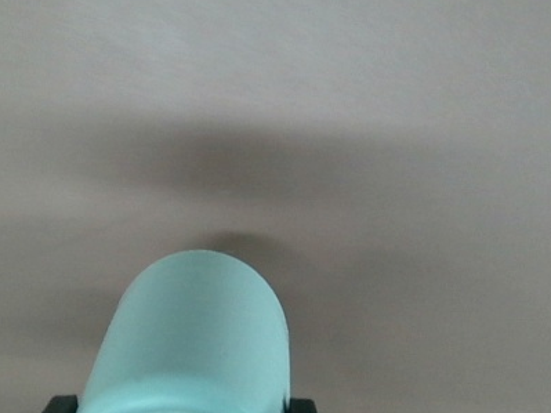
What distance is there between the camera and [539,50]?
262 millimetres

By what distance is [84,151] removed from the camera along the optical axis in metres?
0.26

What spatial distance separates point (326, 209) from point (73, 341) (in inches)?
5.97

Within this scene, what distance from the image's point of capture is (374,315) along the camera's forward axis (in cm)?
28.5

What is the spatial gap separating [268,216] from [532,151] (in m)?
0.13

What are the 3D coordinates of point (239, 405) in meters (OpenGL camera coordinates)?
(-0.009, -0.047, -0.125)

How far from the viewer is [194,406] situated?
121mm

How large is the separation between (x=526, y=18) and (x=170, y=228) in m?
0.19

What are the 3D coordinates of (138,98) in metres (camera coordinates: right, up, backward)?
(-0.066, 0.051, -0.253)

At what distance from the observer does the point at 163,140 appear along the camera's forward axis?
258mm

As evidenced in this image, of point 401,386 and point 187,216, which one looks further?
point 401,386

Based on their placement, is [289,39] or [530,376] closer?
[289,39]

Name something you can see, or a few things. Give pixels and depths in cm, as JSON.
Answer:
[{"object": "cup", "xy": [189, 408], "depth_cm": 12.1}]

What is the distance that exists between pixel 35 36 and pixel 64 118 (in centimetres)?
3.9

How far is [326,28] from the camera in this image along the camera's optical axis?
0.829ft

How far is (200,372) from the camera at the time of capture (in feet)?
0.42

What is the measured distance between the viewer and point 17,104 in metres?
0.25

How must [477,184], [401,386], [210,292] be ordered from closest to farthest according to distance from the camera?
[210,292], [477,184], [401,386]
